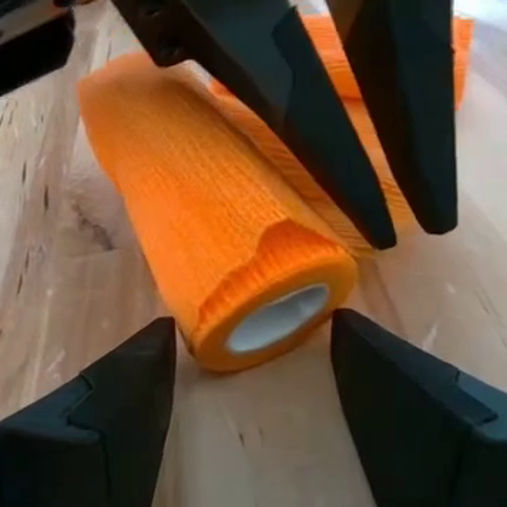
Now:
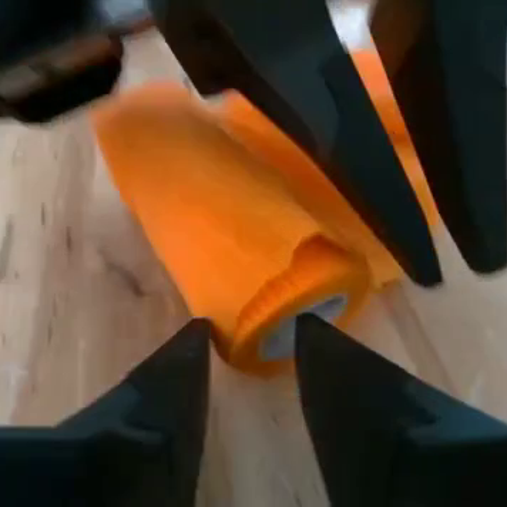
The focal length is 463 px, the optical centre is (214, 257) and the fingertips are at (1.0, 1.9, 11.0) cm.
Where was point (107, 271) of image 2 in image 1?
[80, 226]
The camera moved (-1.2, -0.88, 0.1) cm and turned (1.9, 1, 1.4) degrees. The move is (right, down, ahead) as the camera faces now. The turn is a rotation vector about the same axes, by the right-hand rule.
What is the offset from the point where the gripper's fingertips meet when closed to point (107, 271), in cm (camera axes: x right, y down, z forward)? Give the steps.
In image 1: (80, 226)
Lens distortion: small
With the camera's turn undone = (80, 226) rotated by (-1.9, -1, -1.4) degrees = (71, 245)
Parallax in x = 71 - 107 = -36 px
Pixels from centre = 71 - 214 = -143 px
Depth = (focal length * move right - pixels from centre * move ahead) / parallax = (463 * (-1.2) - (-143) * 0.1) / (-36) = (-555.6 - (-14.3)) / (-36) = -541.3 / (-36) = 15.0 cm
Right of the camera = (x - centre x) * depth / focal length = (107 - 214) * 15.0 / 463 = -3.5 cm
Down from the camera = (y - centre y) * depth / focal length = (271 - 257) * 15.0 / 463 = 0.5 cm
Offset = (right, down, depth) - fingertips = (-3.5, 0.5, 15.0) - (1.0, 1.9, 11.0) = (-4.5, -1.4, 4.0) cm
Would the fingertips close on that exact spot? no
